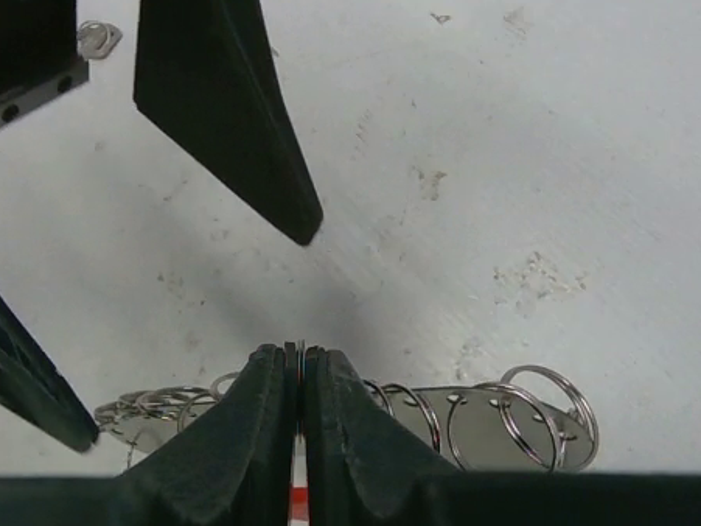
Find the distance between the spot at pixel (271, 276) and the spot at pixel (204, 357). (Unit: mm)
49
Let me know the depth of the spot at pixel (80, 298). (Unit: mm)
338
Depth of the spot at pixel (204, 357) from the viewer? (Unit: mm)
312
What's the front-to-back distance from the spot at pixel (283, 223) to the spot at pixel (421, 27), relative to the camera? (Unit: mm)
151
Find the distance between the spot at pixel (549, 187) and the spot at pixel (421, 27). (Unit: mm)
114
Need depth of the spot at pixel (271, 276) from the camera. (Unit: mm)
320
Let me know the depth of the spot at pixel (549, 187). (Unit: mm)
308
Would you say the spot at pixel (659, 358) lies more than 500 millimetres from where the camera is?
no
